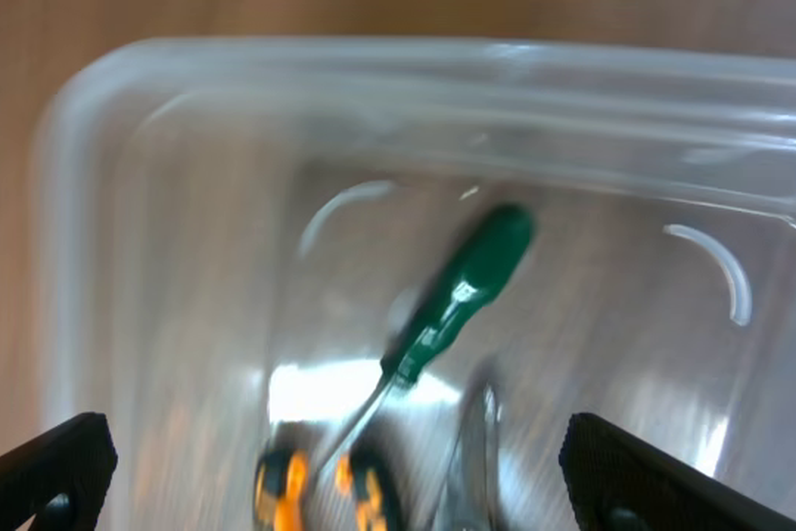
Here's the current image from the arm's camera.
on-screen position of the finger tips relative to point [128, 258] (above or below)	below
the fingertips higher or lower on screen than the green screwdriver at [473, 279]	lower
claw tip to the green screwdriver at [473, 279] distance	87 millimetres
